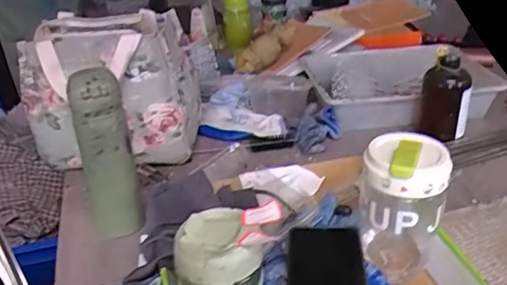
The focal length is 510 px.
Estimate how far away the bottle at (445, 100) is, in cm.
81.3
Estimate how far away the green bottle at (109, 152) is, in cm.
64.6
